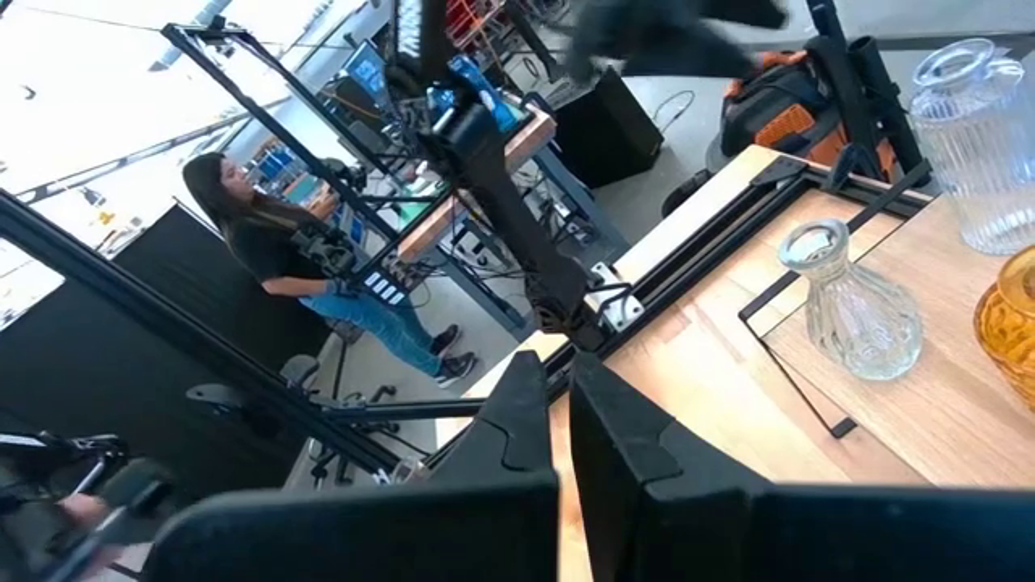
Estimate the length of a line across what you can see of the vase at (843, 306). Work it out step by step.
True span ≈ 5.3 cm
Endpoints: (810, 338), (877, 275)
Span in pixels = √((877 − 810)² + (338 − 275)²) = 92 px
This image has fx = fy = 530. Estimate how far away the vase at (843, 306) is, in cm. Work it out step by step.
Depth = focal length × true span / span in pixels = 530 × 5.3 / 92 = 30.5 cm
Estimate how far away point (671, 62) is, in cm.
30.8
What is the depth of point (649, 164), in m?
2.814
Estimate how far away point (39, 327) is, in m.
2.366
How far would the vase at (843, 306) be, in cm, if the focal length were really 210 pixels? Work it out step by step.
Depth = focal length × true span / span in pixels = 210 × 5.3 / 92 = 12.1 cm
